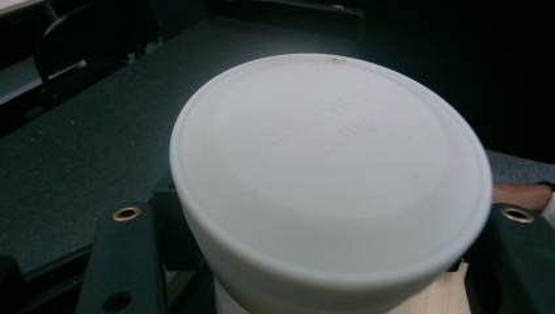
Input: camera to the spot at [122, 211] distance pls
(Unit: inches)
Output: 3.1
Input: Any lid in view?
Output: yes
